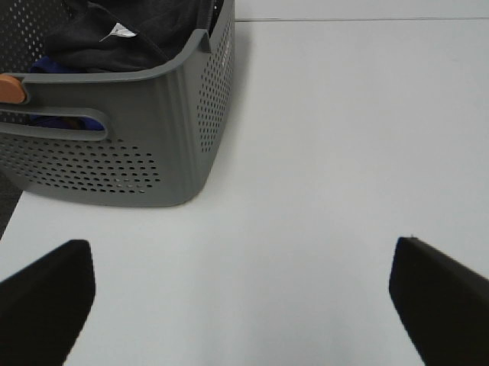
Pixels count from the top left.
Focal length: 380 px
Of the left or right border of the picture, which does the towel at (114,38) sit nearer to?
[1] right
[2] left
2
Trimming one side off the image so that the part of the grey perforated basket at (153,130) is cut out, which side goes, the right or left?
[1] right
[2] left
2
